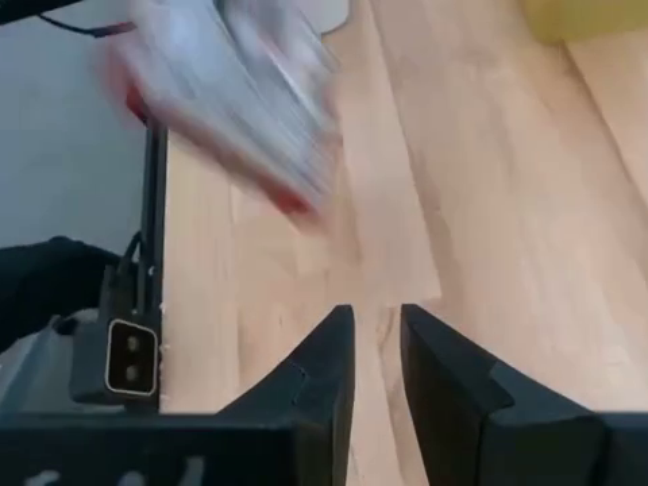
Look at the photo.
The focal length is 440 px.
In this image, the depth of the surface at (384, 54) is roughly 14.4 inches.
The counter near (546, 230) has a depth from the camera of 10.9 inches.
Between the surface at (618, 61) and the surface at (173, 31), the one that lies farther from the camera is the surface at (618, 61).
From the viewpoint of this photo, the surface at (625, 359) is 9.3 inches away.
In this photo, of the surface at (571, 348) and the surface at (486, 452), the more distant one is the surface at (571, 348).
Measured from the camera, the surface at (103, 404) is 10.2 inches away.
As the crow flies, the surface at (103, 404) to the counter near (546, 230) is 11.5 inches.
